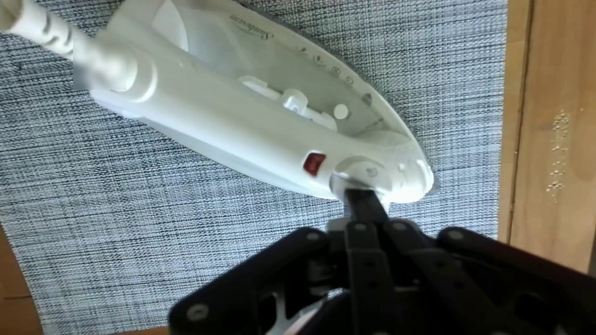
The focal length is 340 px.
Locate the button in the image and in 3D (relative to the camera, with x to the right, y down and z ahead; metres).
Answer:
[365,170], at (0.032, 0.000, 0.170)

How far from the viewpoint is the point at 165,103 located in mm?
147

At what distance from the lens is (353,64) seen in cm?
25.7

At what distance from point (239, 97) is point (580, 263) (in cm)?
35.1

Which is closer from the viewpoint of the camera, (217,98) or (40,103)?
(217,98)

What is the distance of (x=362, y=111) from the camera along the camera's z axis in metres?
0.236

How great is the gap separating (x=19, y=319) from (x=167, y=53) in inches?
13.47

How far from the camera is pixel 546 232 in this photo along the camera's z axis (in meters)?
0.307

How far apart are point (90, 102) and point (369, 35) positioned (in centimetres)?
21.9

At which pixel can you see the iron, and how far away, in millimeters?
(241, 114), 156 millimeters

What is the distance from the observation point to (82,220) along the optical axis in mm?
297

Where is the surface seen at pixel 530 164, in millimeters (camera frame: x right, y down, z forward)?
(193, -5, 286)

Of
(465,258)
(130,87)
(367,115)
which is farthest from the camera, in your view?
(367,115)

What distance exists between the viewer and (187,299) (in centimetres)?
9.0

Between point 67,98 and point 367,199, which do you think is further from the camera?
point 67,98

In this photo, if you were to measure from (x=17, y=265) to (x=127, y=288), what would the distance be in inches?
3.88

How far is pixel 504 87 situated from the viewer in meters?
0.265

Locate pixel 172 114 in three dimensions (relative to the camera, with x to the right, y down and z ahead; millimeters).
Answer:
(-56, -25, 150)

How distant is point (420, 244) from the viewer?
0.115 m
